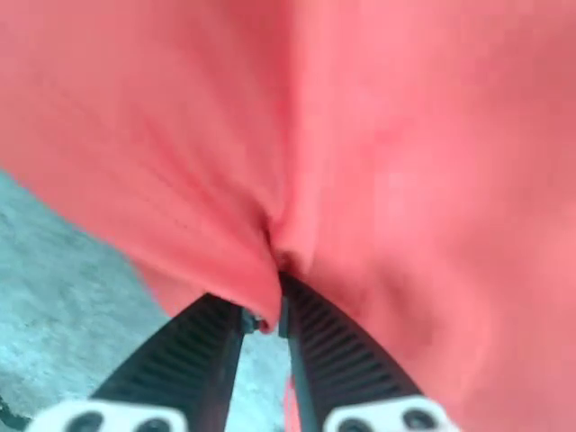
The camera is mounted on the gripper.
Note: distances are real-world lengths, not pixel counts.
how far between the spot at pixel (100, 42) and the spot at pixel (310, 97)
5.3 cm.

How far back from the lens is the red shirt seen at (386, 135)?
11.2 cm.

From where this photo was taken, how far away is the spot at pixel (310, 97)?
10.4 cm.

